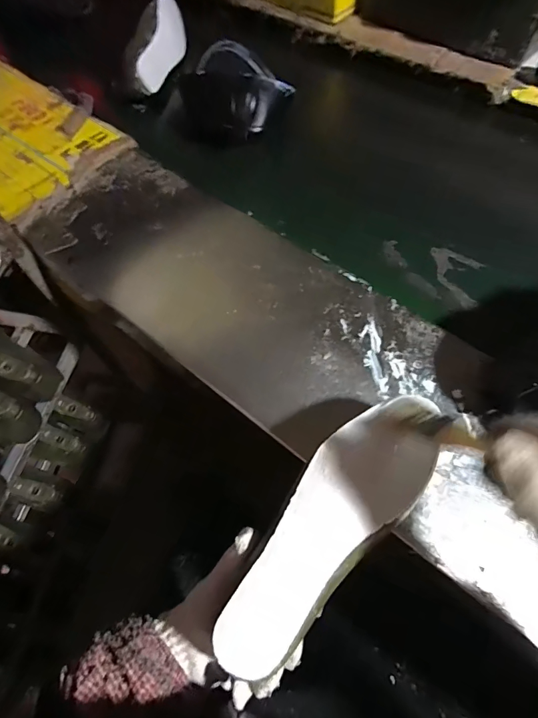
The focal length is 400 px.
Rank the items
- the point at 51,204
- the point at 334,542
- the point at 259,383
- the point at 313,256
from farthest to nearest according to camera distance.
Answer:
1. the point at 51,204
2. the point at 313,256
3. the point at 259,383
4. the point at 334,542

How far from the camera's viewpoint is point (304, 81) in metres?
0.79

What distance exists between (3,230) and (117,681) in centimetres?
50.8

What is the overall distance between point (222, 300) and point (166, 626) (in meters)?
0.33

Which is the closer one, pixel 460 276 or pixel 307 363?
pixel 307 363

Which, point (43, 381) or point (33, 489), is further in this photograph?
point (33, 489)

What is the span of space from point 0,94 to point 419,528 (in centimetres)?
90.8

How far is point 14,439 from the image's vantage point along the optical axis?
1.956 ft

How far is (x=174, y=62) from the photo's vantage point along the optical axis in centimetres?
75.1

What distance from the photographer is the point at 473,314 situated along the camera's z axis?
0.48 meters

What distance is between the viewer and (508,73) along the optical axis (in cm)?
65.9

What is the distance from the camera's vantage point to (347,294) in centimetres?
48.1

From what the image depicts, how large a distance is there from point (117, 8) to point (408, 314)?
1.07m

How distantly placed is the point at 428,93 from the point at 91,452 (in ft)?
3.60

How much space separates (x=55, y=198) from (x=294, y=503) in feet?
1.78

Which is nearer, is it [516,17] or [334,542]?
[334,542]

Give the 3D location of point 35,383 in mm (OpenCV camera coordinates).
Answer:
(-343, 37, 584)

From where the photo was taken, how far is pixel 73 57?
1.01 meters

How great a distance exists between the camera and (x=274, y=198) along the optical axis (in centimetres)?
77.9

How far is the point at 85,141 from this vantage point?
630 mm

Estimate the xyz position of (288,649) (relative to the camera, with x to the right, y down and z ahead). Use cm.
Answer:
(1.4, 20.4, 27.6)

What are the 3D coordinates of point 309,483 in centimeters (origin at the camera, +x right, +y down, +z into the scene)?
(3.2, 9.7, 30.9)

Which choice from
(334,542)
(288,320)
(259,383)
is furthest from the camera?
(288,320)
